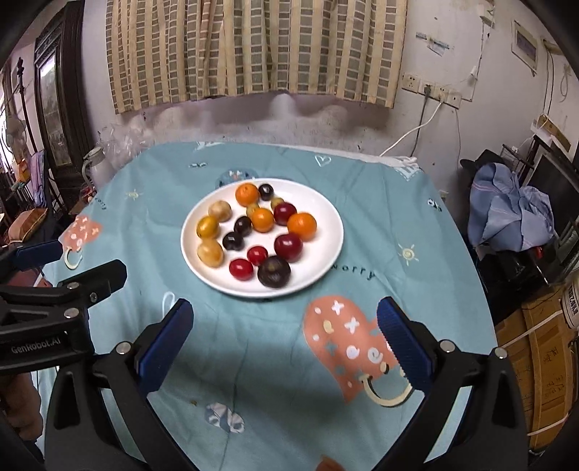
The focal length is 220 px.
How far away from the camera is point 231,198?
41.6 centimetres

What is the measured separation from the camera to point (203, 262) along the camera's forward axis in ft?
0.982

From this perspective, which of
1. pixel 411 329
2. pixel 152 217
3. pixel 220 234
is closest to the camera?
pixel 411 329

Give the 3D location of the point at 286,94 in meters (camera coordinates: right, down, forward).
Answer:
(-0.003, -0.655, 0.873)

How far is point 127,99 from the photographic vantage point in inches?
31.60

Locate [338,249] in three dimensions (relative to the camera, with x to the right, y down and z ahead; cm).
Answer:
(7.4, 1.7, 30.9)

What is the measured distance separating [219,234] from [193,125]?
96.5cm

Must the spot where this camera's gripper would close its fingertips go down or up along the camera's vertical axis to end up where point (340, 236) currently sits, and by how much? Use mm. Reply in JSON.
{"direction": "up", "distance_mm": 38}

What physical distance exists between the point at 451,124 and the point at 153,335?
130.1cm

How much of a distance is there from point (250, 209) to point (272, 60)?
2.574 ft

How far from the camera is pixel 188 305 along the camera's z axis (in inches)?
4.03

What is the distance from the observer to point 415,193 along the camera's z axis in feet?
1.456

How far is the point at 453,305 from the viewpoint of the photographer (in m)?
0.261

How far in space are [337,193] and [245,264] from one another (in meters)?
0.247

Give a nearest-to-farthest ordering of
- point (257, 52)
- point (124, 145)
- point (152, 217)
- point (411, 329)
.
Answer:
point (411, 329) → point (152, 217) → point (257, 52) → point (124, 145)

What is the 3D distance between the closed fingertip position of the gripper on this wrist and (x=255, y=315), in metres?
0.162

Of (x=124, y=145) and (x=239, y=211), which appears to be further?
(x=124, y=145)

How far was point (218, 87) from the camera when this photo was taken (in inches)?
29.22

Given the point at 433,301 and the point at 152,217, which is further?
the point at 152,217

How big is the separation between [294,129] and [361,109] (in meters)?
0.341

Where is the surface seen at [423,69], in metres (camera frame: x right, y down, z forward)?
(0.628, -0.767, 0.650)

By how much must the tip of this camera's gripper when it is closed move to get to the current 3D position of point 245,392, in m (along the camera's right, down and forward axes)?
(-0.047, 0.138, 0.073)

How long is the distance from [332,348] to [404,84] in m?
1.080

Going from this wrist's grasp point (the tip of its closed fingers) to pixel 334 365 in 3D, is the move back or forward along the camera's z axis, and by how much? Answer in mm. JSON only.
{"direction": "forward", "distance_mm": 93}

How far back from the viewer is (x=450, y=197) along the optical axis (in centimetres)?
107.8

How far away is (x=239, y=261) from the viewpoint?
0.960 ft

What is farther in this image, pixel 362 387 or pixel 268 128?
pixel 268 128
